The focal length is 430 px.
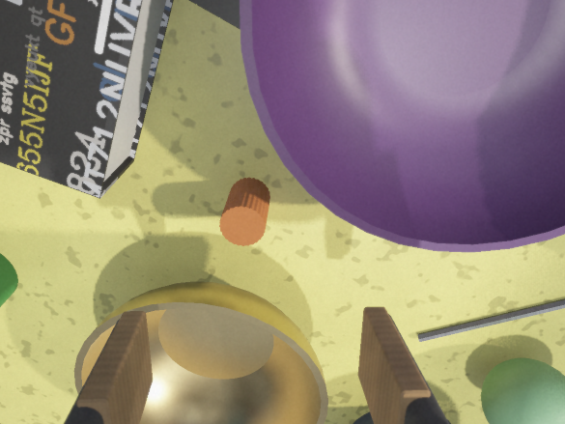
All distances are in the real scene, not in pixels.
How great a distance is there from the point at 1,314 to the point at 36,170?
0.118 m

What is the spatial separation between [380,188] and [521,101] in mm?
56

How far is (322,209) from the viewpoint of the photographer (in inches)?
6.94

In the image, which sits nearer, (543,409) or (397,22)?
(397,22)

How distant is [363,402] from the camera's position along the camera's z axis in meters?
0.232

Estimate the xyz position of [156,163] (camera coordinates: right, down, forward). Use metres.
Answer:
(-0.049, -0.019, 0.170)

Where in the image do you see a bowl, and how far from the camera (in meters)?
(220, 370), 0.220 meters

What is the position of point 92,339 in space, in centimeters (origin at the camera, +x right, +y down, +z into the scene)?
(-7.3, 4.9, 16.5)

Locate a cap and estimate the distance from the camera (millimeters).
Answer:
(245, 212), 151 millimeters

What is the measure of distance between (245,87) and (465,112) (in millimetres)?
76

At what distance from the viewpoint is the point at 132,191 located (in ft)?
0.580

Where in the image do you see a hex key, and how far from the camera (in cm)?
[501,318], 19.5 cm

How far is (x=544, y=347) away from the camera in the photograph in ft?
0.676

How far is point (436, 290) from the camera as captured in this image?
0.633 ft

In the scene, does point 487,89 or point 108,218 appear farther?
point 108,218

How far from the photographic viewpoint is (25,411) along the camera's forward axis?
0.252 meters

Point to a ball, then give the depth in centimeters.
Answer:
(531,405), 18.0 centimeters

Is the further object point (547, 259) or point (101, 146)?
point (547, 259)

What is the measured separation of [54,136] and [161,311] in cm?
9.9

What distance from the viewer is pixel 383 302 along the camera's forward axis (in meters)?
0.198

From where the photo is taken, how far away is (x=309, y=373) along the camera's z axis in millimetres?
191
